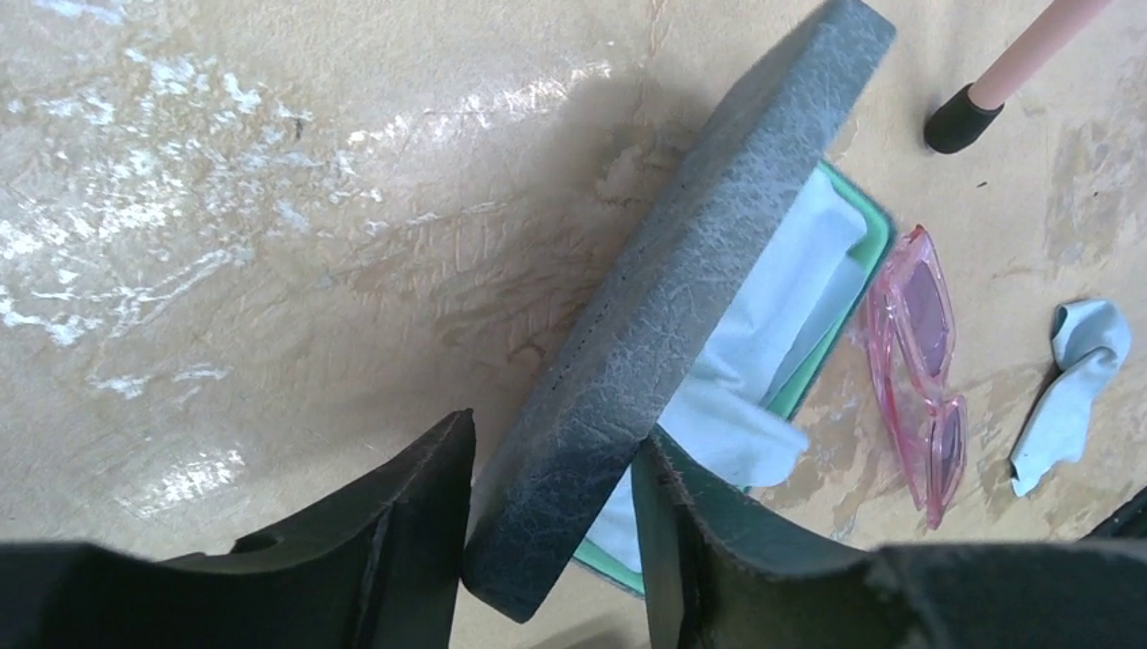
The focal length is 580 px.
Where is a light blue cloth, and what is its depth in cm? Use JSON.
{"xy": [1089, 331], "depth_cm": 33.5}
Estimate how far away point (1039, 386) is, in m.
0.341
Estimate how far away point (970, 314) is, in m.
0.295
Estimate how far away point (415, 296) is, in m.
0.173
